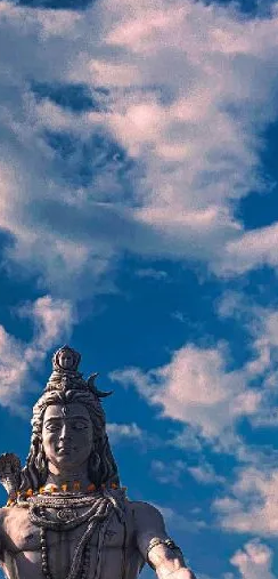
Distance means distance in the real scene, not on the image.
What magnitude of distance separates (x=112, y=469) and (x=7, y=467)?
1.02 metres

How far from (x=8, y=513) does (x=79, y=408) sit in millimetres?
1192

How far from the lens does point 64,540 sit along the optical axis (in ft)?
30.8

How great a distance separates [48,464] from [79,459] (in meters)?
0.36

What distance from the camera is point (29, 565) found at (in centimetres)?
933

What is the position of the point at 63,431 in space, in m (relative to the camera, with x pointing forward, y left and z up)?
(10.05, 0.71, -1.32)

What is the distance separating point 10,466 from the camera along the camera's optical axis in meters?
10.4

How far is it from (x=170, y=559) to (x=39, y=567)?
1.15 metres

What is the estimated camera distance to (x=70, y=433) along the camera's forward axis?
10044 mm

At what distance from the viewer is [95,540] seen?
9.33 metres

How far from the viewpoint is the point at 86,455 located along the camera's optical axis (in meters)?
10.1

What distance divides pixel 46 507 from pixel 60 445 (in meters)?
0.64

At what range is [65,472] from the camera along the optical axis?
10.1 meters

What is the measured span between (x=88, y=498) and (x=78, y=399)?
0.99 m

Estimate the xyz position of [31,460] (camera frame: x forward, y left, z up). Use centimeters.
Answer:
(1040, 104, -166)

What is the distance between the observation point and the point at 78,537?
9375mm

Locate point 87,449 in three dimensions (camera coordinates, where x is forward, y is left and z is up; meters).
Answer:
(10.13, 0.49, -1.51)

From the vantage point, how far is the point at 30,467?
10.4 m
